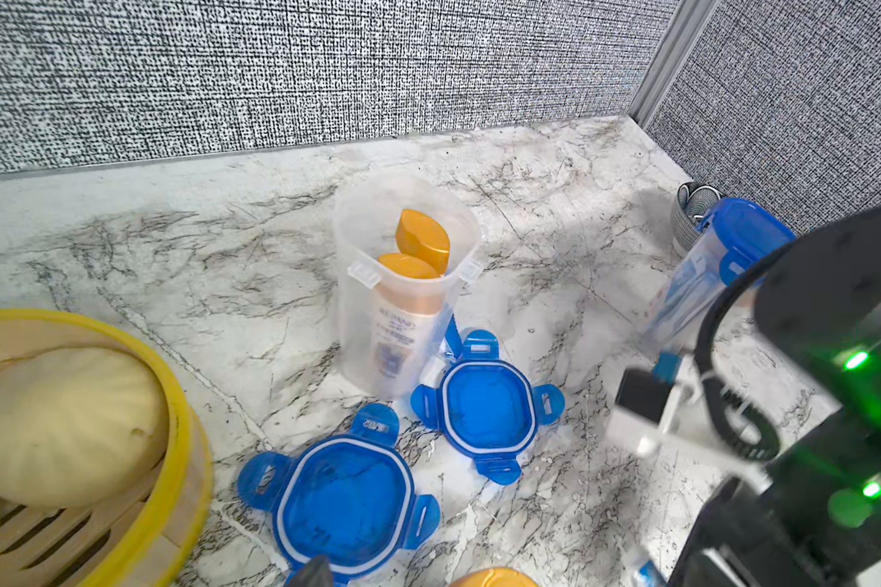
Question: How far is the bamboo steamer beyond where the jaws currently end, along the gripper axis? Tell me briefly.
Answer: 74 millimetres in the pointing direction.

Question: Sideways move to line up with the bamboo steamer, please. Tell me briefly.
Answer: Close to 206 millimetres left.

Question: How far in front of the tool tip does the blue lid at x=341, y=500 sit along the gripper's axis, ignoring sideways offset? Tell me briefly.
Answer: 136 millimetres along the approach axis.

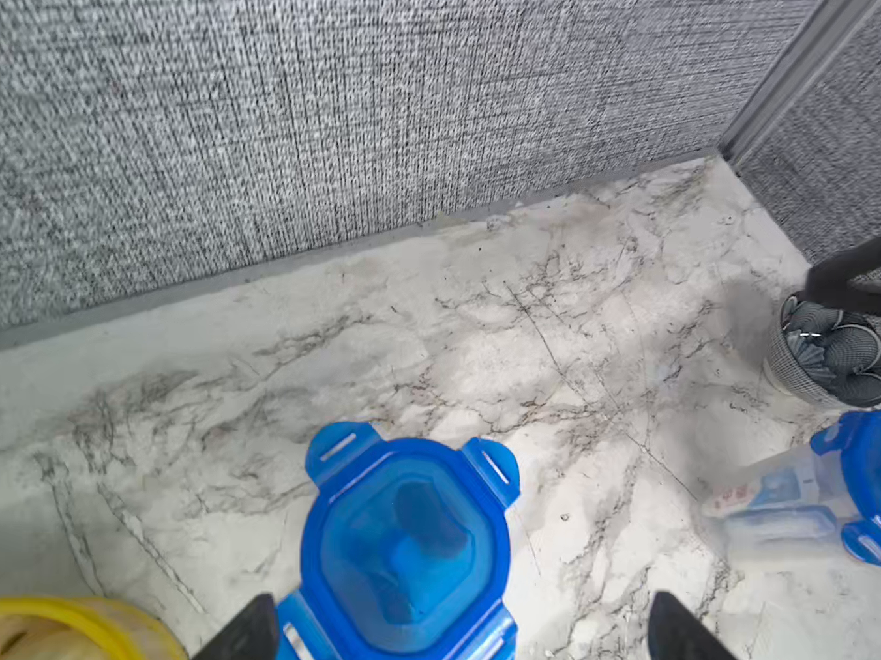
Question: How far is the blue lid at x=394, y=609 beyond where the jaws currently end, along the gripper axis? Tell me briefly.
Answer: 50 millimetres in the pointing direction.

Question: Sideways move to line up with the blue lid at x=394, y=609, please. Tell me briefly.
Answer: Close to 23 millimetres left.

